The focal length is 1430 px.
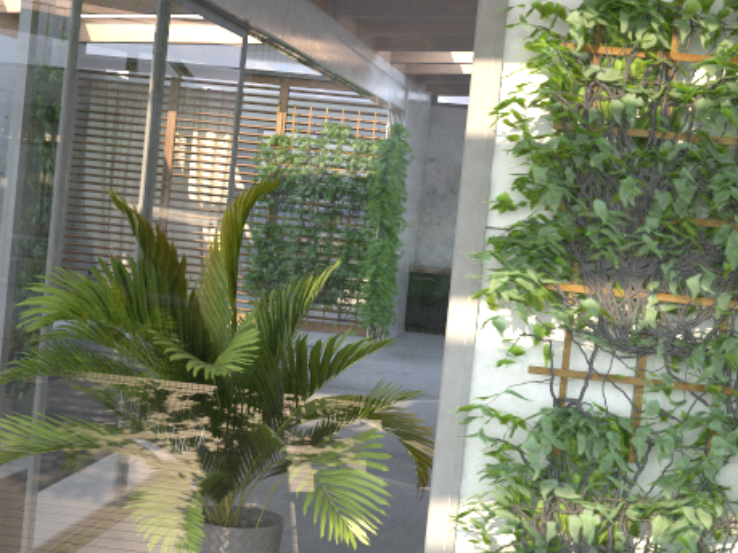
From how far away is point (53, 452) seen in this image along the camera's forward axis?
13.5 ft

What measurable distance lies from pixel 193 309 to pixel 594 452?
1187mm

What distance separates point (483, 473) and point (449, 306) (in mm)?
470

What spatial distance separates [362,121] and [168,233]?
0.63 meters

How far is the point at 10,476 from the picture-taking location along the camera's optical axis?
4.14 meters

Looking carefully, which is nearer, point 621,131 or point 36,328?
point 621,131

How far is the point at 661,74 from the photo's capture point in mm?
3662

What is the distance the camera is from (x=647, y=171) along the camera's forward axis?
150 inches

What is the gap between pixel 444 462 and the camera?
154 inches

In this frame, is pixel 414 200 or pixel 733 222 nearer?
pixel 733 222

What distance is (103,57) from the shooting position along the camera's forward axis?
4046 mm

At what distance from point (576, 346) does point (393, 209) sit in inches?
24.8

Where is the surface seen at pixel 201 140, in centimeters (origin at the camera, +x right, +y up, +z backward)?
(-47, 38, -402)

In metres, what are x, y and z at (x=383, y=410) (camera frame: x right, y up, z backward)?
(0.04, -0.37, -3.98)

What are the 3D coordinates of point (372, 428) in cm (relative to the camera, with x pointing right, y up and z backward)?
(1, -42, -399)

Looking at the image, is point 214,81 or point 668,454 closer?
point 668,454

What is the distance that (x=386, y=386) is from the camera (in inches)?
156

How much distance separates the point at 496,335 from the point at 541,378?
32cm

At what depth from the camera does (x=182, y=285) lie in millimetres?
4044

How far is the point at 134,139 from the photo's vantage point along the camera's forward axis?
13.3 feet

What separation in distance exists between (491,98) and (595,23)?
0.35m
